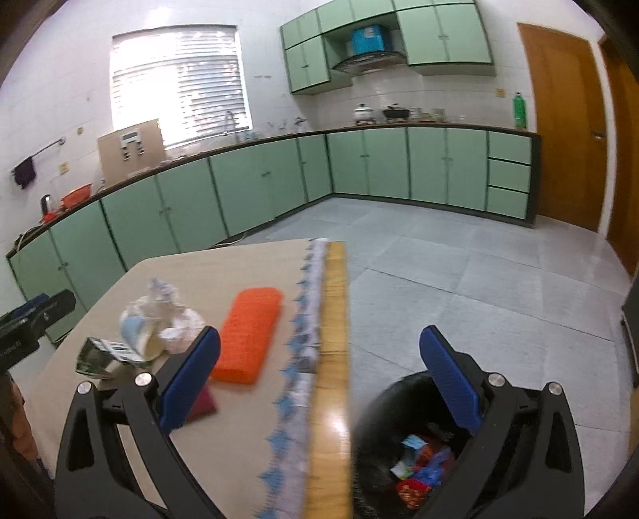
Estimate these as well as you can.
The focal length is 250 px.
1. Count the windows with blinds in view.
one
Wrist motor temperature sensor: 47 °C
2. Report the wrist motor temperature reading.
47 °C
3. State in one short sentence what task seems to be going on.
Someone seems to be clearing rubbish from a table into a bin.
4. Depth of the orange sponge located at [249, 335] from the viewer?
24 centimeters.
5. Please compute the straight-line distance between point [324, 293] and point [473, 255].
127 centimeters.
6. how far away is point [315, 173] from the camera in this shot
241 centimeters.
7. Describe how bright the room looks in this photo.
bright and well lit
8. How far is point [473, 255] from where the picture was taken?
124 centimeters.
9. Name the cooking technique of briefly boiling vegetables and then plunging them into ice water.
blanching
